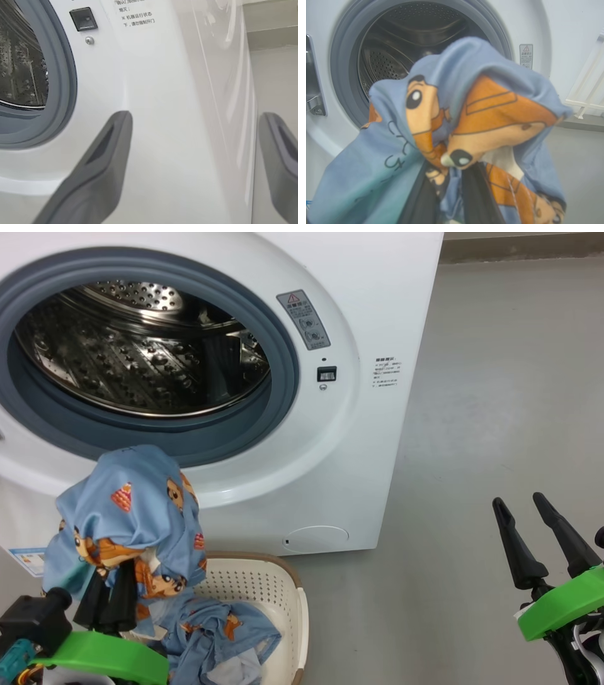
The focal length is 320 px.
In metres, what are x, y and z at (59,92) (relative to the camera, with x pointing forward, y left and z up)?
(0.371, 0.099, 0.022)

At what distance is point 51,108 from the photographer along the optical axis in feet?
1.279

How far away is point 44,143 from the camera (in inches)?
17.92

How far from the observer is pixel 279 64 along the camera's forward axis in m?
0.913

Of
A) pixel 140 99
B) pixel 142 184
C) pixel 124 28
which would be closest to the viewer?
pixel 124 28

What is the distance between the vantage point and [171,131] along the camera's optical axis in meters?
0.335

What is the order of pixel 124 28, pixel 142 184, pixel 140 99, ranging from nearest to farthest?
pixel 124 28, pixel 140 99, pixel 142 184

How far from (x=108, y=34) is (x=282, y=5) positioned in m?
0.906

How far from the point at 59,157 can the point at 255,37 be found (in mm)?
734

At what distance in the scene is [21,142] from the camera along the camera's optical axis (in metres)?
0.460

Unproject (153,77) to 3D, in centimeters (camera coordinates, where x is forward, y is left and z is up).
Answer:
(29.6, -0.4, 3.1)

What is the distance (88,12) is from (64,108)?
0.139 m

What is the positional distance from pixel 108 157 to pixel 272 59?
951 mm

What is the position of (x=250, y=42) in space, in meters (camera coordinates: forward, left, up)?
(0.981, -0.321, 0.219)

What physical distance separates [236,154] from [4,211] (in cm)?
38.7

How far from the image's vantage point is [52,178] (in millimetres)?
495

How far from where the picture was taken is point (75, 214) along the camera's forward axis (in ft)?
0.240

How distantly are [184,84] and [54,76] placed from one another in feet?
0.476

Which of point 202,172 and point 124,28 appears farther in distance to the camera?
point 202,172

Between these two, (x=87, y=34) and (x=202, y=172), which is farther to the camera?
(x=202, y=172)

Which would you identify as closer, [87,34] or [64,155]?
[87,34]

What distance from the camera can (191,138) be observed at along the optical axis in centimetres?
33.3

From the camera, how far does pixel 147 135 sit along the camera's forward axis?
0.350 metres
